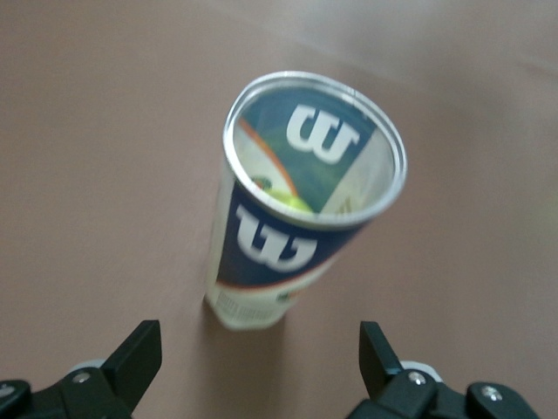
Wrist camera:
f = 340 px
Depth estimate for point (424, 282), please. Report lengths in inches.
It's about 13.8 in away.
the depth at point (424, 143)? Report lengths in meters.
Looks like 0.458 m.
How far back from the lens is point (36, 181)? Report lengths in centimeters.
The depth is 31.2 cm.
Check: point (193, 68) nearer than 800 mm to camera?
Yes.
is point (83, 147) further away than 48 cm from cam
No.
